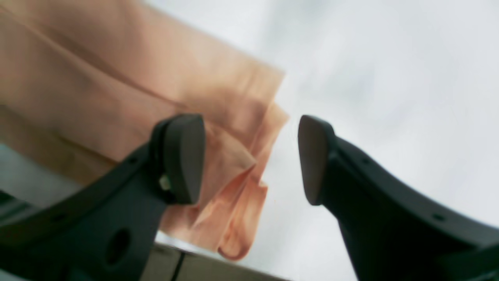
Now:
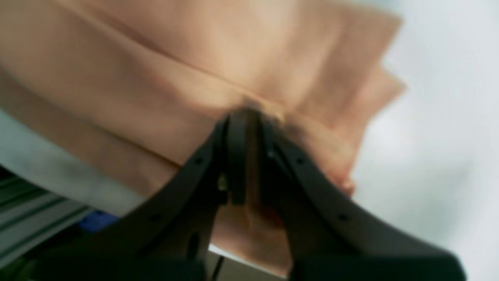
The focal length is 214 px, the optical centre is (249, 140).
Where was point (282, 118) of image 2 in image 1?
[210, 131]
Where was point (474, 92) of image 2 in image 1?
[336, 115]
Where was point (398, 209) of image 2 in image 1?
[294, 192]
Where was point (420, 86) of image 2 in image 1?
[305, 110]
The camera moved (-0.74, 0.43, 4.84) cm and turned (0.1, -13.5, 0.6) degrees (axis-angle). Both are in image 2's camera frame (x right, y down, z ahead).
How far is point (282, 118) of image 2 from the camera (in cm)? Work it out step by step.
Match in image 1: (210, 131)
Lens distortion: small
With the camera's turn undone = (210, 131) rotated by (-0.1, 13.5, -0.6) degrees = (261, 132)
Disparity in x = 261 - 282 = -21 px
Pixels from centre = 261 - 249 = 12 px
Depth = (focal length * move right - pixels from centre * move ahead) / disparity = (214 * (-0.74) - 12 * 4.84) / (-21) = (-158.36 - 58.08) / (-21) = -216.44 / (-21) = 10.3 cm
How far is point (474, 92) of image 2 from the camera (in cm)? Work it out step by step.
Match in image 1: (336, 115)
Lens distortion: small
With the camera's turn undone = (336, 115) rotated by (-0.1, 13.5, -0.6) degrees = (402, 111)
Disparity in x = 402 - 474 = -72 px
Pixels from centre = 402 - 249 = 153 px
Depth = (focal length * move right - pixels from centre * move ahead) / disparity = (214 * (-0.74) - 153 * 4.84) / (-72) = (-158.36 - 740.52) / (-72) = -898.88 / (-72) = 12.5 cm
